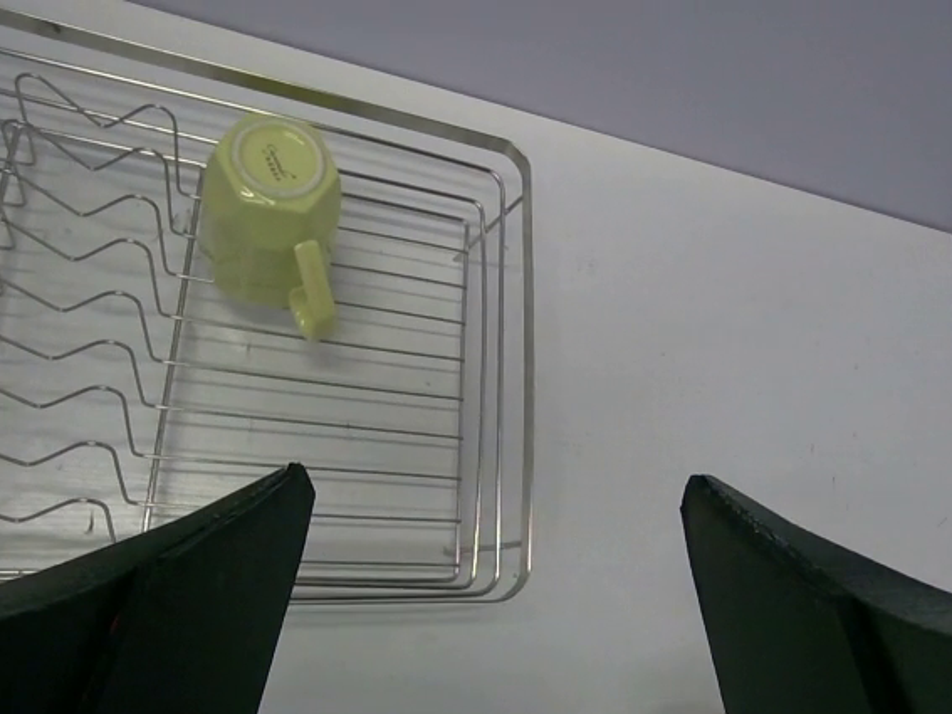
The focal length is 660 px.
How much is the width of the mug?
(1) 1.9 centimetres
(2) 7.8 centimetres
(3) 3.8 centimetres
2
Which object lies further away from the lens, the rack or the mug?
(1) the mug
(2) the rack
2
